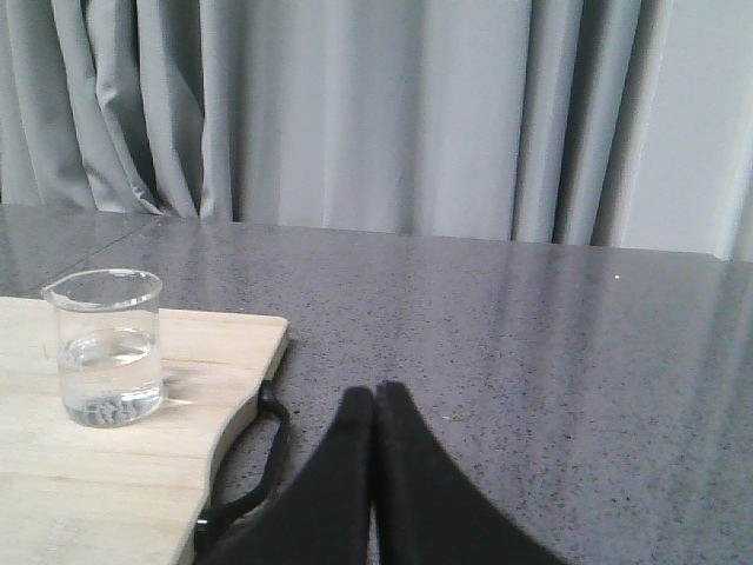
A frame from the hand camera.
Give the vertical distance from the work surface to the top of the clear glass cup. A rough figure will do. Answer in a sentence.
Measured up from the work surface, the highest point of the clear glass cup is at 8 cm.

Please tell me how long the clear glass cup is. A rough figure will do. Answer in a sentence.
Measured end to end, the clear glass cup is approximately 7 cm.

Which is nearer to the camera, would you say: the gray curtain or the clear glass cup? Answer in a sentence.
The gray curtain and the clear glass cup differ in depth, and the closer of them is the clear glass cup.

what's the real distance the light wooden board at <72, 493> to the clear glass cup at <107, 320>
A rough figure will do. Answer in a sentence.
The real-world distance between the light wooden board at <72, 493> and the clear glass cup at <107, 320> is approximately 7 cm.

